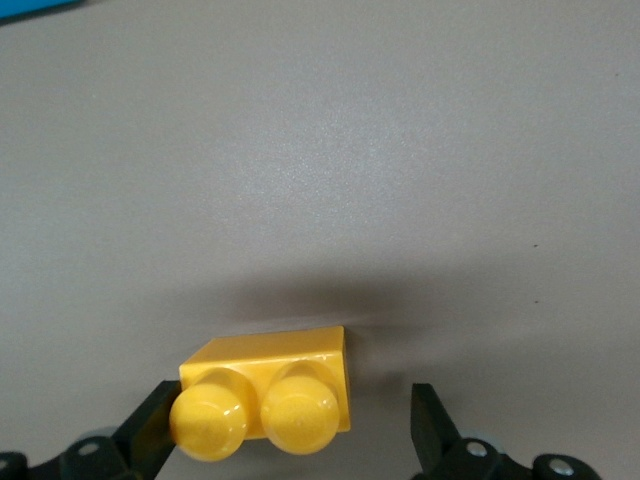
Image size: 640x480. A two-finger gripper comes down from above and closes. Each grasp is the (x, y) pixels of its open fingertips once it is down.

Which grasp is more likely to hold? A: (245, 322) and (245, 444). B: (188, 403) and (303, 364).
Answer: A

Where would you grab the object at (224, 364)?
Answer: [[166, 388], [376, 387]]

